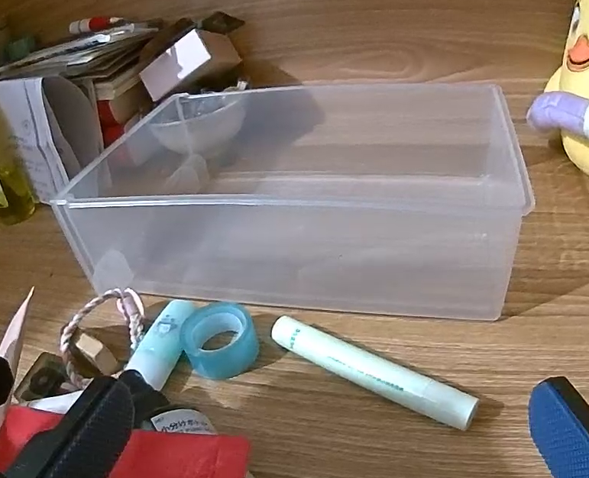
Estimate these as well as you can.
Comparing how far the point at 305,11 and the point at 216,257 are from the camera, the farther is the point at 305,11.
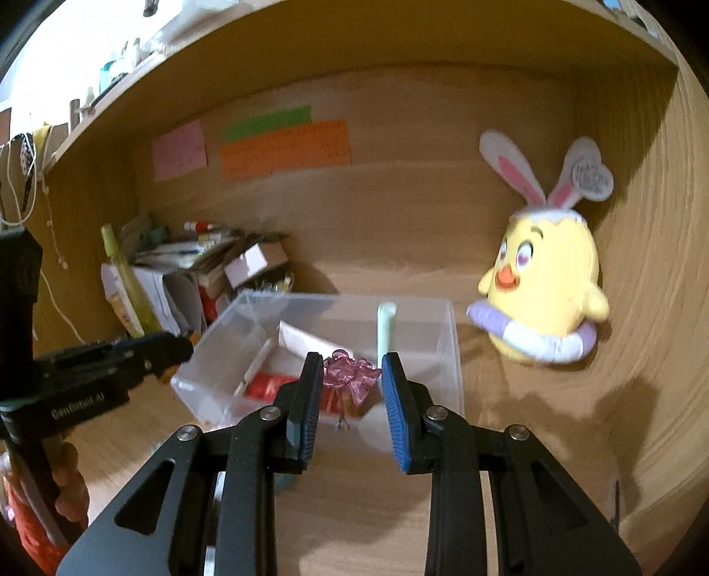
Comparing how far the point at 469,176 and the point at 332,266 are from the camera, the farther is the point at 332,266.
